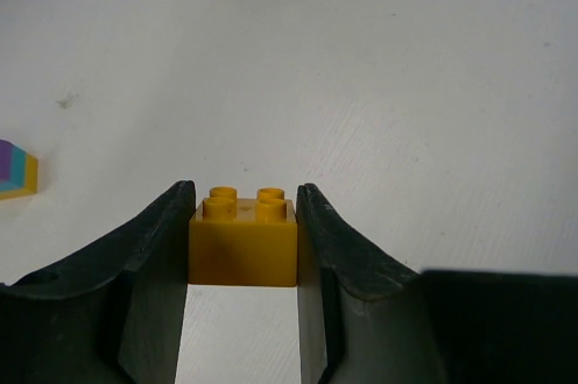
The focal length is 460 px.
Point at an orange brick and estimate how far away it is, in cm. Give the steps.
Location: (242, 240)
Edges: (243, 199), (243, 285)
Size in the image = 285 − 199 = 86 px
Actual size ≈ 2.6 cm
Distance from the camera = focal length × actual size ÷ size in the image = 460 × 2.6 ÷ 86 = 13.9 cm
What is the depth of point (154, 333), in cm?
9.7
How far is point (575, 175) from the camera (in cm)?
34.3
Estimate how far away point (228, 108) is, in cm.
39.1
